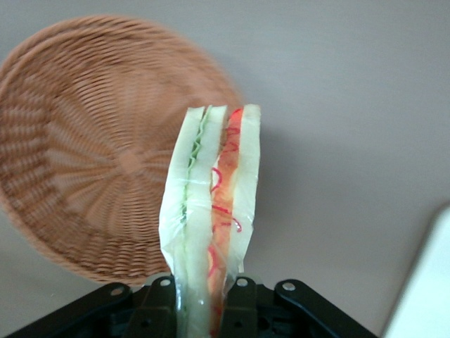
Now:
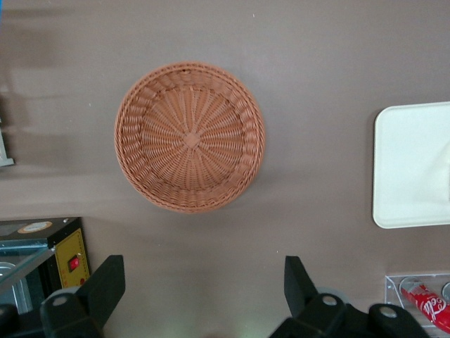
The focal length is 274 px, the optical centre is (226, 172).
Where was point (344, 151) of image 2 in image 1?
[372, 245]
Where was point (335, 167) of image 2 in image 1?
[351, 264]
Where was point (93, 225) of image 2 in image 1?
out of view
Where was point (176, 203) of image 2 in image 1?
[75, 260]
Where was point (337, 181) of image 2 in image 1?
[345, 284]
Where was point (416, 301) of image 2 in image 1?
out of view
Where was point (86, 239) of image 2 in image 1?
out of view
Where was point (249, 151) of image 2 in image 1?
hidden
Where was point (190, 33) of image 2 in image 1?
out of view
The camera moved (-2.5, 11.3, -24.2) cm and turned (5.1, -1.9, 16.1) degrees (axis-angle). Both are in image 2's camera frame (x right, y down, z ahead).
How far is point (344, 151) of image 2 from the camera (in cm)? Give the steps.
In image 1: (372, 245)
Lens distortion: small
Corrected for the turn = (372, 245) rotated by (-5.1, 1.9, -16.1) degrees = (406, 226)
Parallax in y = 226 - 151 = 75 px
Pixels from centre = 226 - 172 = 54 px
Depth = (focal length * move down - pixels from centre * move ahead) / parallax = (274 * 11.3 - 54 * (-24.2)) / 75 = (3096.2 - (-1306.8)) / 75 = 4403 / 75 = 58.7 cm
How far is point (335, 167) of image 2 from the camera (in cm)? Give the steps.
In image 1: (351, 264)
Lens distortion: small
Corrected for the turn = (351, 264) rotated by (-5.1, 1.9, -16.1) degrees = (391, 252)
Parallax in y = 252 - 167 = 85 px
Pixels from centre = 252 - 172 = 80 px
Depth = (focal length * move down - pixels from centre * move ahead) / parallax = (274 * 11.3 - 80 * (-24.2)) / 85 = (3096.2 - (-1936)) / 85 = 5032.2 / 85 = 59.2 cm
